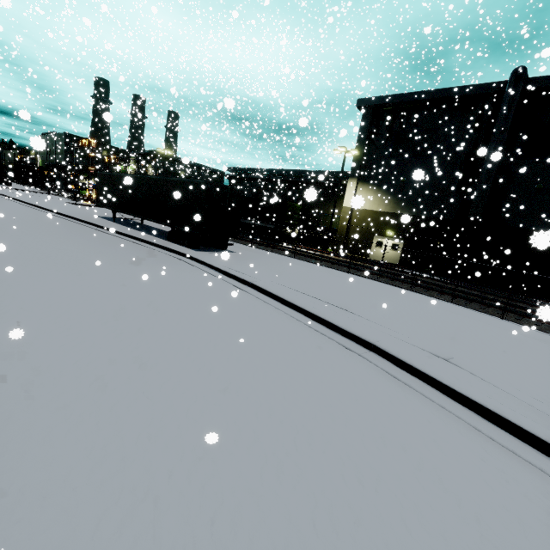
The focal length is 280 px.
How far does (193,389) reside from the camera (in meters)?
4.00

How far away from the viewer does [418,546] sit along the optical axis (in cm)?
246

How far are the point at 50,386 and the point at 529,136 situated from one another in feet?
103

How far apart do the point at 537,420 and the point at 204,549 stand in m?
5.09

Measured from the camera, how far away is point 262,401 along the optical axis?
13.1 ft

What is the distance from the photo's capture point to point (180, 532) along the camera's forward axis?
2248mm

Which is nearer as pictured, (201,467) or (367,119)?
(201,467)

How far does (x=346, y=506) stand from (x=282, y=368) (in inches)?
96.6

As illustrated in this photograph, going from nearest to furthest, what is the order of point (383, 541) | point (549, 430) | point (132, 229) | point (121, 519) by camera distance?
1. point (121, 519)
2. point (383, 541)
3. point (549, 430)
4. point (132, 229)

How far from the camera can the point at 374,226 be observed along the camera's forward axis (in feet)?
94.8

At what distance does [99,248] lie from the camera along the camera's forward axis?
1246cm

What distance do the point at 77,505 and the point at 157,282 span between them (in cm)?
717

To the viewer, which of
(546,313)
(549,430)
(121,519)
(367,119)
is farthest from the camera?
(367,119)

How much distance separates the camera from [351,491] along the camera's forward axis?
2842mm

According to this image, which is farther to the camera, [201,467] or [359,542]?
[201,467]

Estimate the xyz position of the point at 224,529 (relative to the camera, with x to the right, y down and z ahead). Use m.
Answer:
(-0.43, 2.16, 2.33)

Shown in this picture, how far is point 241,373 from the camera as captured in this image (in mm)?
4625

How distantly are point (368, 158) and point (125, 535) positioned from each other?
32.2 metres

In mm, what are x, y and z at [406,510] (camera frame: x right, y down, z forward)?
(1311, 2359, 2750)

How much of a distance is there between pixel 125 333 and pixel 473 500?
5677mm

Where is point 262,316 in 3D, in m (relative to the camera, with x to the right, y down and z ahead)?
(-0.34, 1.13, 7.44)

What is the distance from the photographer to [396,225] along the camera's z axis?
27.6m

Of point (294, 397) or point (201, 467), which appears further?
point (294, 397)
